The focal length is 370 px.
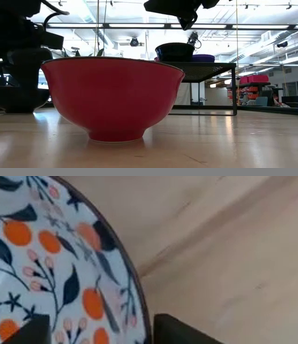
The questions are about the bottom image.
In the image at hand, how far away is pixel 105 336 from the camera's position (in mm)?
129

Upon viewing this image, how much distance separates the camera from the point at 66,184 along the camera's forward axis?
104mm

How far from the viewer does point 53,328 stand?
14.0 cm

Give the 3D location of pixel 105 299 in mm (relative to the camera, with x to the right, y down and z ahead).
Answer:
(-15, 13, 126)

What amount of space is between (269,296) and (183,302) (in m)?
0.032

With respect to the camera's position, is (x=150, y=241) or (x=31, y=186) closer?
(x=31, y=186)

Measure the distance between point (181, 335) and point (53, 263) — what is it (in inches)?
2.63

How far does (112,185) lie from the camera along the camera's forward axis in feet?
0.522

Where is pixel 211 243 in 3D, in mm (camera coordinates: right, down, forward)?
(24, -7, 157)

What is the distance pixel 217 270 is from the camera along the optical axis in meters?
0.156

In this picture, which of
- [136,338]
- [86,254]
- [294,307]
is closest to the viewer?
[136,338]

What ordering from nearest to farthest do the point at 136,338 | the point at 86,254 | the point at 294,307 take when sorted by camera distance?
the point at 136,338, the point at 86,254, the point at 294,307

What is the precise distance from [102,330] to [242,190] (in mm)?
79

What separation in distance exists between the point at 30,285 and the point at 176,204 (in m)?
0.068

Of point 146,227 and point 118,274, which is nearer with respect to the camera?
point 118,274

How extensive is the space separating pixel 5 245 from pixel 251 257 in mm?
96

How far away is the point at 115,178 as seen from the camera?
159 mm

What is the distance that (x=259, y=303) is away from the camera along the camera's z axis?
0.155 m

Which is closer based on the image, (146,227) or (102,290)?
(102,290)

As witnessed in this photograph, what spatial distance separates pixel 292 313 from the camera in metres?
0.154

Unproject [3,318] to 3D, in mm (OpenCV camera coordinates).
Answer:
(-59, 24, 143)

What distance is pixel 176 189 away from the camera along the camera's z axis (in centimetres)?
15.8

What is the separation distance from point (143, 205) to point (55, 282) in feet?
0.160
